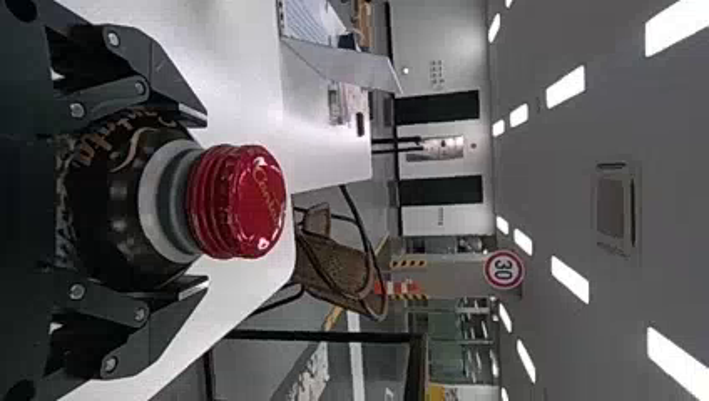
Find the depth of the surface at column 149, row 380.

21.5 cm

